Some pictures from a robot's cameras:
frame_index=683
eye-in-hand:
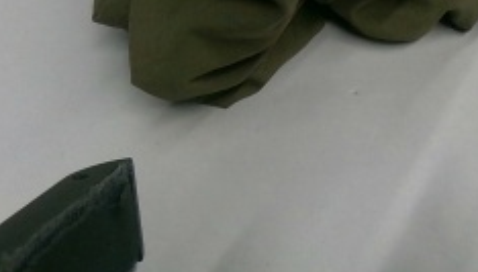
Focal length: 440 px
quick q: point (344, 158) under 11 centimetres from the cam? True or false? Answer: False
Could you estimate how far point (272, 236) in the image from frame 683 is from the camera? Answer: 13 centimetres
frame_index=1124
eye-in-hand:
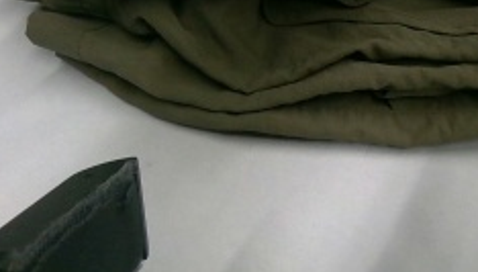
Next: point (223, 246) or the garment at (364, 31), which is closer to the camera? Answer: Point (223, 246)
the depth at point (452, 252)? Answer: 14 centimetres
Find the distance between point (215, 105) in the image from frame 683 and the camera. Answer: 16 centimetres
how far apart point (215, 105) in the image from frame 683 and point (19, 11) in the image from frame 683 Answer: 9 centimetres
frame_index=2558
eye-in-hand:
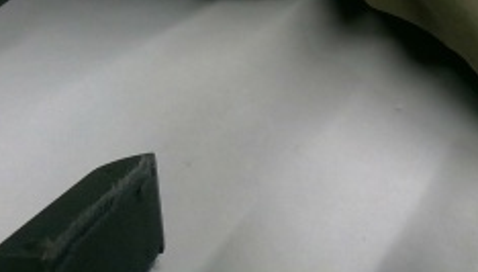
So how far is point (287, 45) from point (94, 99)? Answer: 7 centimetres
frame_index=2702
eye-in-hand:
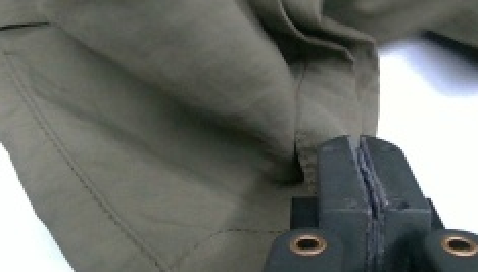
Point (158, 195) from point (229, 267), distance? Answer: 3 centimetres
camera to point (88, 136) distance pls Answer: 14 centimetres
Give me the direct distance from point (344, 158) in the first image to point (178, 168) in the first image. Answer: 6 centimetres
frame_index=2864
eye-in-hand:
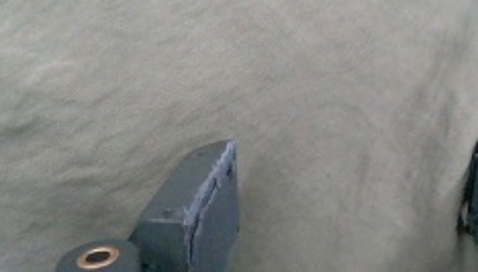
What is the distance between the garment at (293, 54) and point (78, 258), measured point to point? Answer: 6 centimetres
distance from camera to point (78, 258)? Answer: 7 centimetres
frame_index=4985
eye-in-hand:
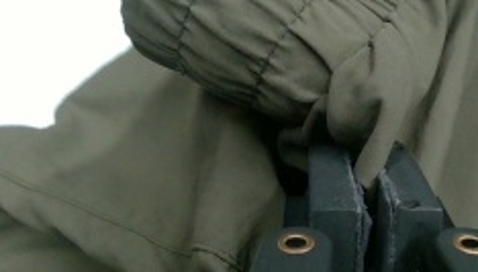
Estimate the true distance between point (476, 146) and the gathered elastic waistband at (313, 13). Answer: 16 centimetres
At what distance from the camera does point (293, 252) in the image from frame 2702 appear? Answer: 7 centimetres
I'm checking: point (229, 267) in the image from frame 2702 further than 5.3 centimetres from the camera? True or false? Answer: True
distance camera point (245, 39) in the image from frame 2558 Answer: 17 centimetres
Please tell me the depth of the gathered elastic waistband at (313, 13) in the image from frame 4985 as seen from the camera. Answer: 11 centimetres
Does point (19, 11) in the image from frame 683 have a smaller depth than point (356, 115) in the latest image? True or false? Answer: False
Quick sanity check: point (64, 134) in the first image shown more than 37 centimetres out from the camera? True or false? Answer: False
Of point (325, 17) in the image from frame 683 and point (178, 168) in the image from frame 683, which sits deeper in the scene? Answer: Point (325, 17) in the image from frame 683
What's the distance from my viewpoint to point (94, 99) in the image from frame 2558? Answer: 15 centimetres
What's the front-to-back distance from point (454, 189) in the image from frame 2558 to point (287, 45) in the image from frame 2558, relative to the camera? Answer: 3 centimetres
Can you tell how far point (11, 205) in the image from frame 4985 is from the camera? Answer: 20 centimetres
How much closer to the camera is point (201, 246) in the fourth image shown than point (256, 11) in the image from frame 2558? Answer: 7 centimetres
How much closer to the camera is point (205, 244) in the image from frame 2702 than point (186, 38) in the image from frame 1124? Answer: 5 centimetres
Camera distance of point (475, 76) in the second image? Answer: 15 centimetres
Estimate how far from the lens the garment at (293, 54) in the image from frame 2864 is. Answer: 10 centimetres
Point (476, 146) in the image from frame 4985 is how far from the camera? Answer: 22 centimetres
